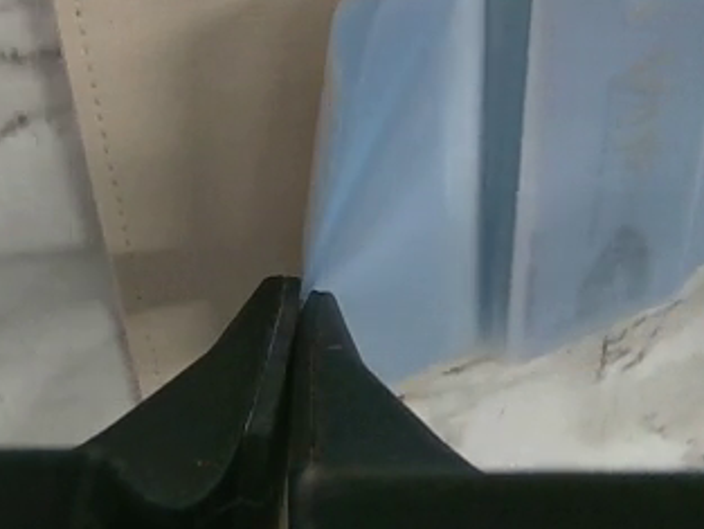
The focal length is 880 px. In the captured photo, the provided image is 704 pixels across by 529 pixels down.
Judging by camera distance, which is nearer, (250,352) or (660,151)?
(250,352)

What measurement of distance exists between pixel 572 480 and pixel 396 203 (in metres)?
0.135

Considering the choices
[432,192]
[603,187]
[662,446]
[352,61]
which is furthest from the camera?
[662,446]

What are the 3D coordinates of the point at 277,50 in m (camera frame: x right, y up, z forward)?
(-0.013, 0.038, 0.154)

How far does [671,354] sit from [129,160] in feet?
0.542

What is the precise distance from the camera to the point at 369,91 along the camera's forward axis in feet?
0.513

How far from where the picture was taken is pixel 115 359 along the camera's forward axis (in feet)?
0.548

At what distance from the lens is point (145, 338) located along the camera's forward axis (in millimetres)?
167

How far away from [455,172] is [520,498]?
0.468 feet

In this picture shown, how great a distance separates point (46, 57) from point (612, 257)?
13.2 centimetres

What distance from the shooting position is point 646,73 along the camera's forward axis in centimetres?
18.5

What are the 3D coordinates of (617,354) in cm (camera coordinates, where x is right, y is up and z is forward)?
(7.0, -2.3, 23.6)

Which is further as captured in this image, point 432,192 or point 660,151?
point 660,151

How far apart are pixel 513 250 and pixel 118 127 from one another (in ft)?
0.286

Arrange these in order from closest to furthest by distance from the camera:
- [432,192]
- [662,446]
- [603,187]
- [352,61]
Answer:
[352,61] → [432,192] → [603,187] → [662,446]

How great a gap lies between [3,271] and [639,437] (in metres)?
0.185

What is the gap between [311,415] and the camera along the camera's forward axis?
0.091 m

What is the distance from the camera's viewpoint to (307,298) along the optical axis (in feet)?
0.455

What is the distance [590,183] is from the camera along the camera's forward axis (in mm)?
190

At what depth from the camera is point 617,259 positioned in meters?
0.205

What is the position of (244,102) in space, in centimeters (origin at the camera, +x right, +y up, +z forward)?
(-1.9, 2.9, 15.5)

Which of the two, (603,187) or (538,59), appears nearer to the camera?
(538,59)

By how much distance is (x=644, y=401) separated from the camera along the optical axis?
0.252 metres
